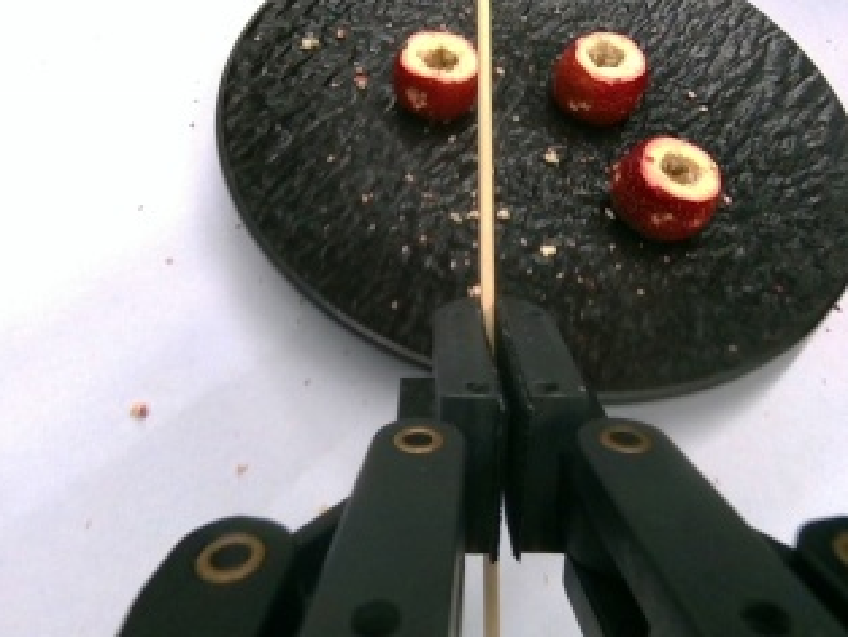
[request] Suppose the image is cut in two down the middle and only the right piece is saved. Is the cored red fruit at 668,174 in the saved piece?
[reply] yes
[request] Nudging the cored red fruit at 668,174 so it sits nearer the image's vertical centre line means moving it which way, left or right?
[reply] left
